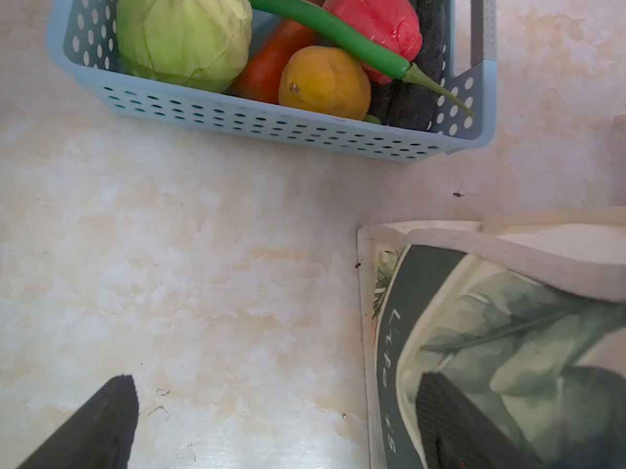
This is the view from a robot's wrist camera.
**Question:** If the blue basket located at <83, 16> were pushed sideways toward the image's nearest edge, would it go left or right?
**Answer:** left

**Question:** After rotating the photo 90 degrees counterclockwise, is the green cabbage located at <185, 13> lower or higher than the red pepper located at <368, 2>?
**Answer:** lower

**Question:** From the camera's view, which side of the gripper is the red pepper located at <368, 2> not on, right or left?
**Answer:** left

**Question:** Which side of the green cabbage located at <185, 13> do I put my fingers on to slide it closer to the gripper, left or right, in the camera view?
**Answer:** left

